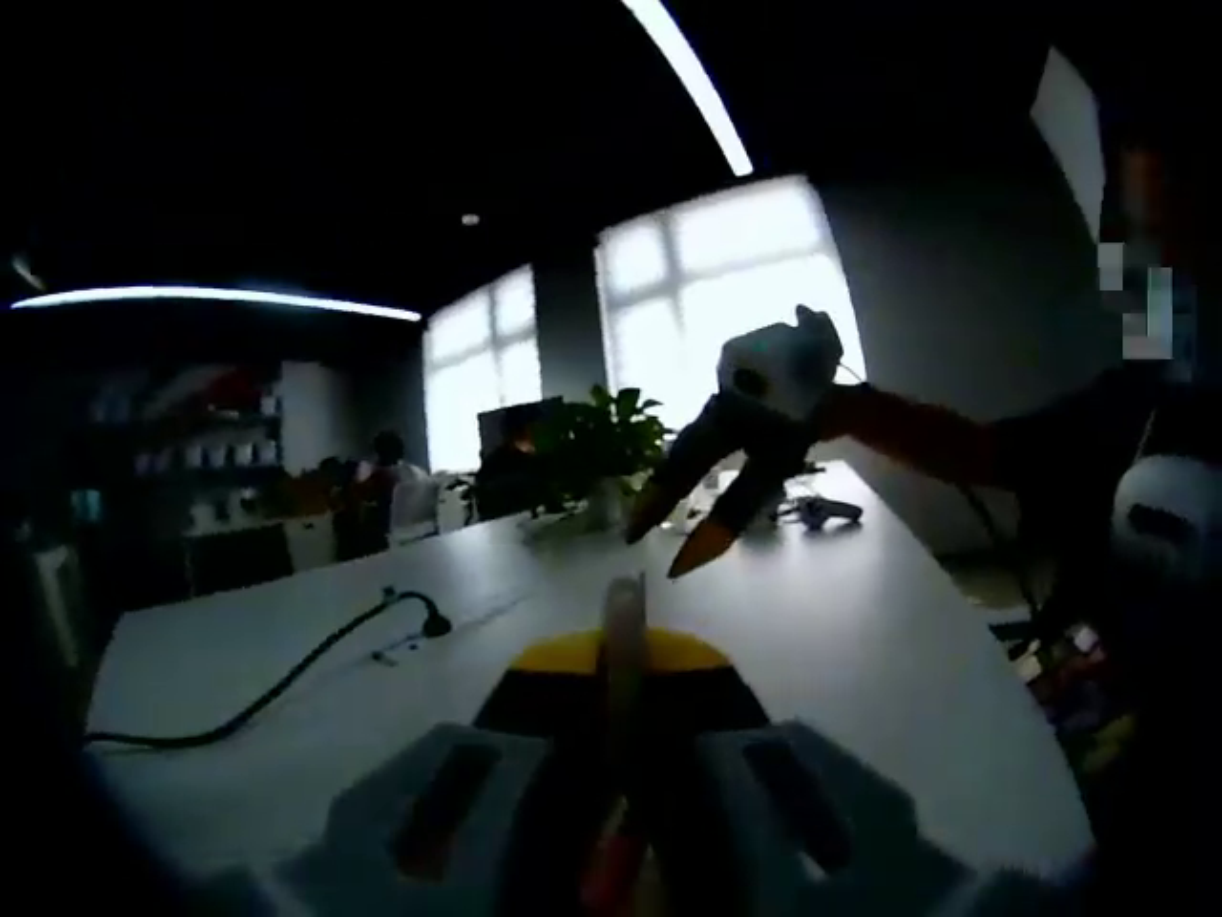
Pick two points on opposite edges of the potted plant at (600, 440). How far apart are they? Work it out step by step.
True size ≈ 36.5 cm
Edge pixels: (560, 504), (634, 388)
Apparent size = √((634 − 560)² + (504 − 388)²) = 138 px
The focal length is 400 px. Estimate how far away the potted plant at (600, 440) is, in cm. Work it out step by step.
Depth = focal length × true size / apparent size = 400 × 36.5 / 138 = 105.8 cm
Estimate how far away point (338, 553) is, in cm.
214.5
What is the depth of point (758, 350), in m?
0.251
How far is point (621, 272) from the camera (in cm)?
284.0
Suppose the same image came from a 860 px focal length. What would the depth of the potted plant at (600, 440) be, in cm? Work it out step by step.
Depth = focal length × true size / apparent size = 860 × 36.5 / 138 = 227.5 cm
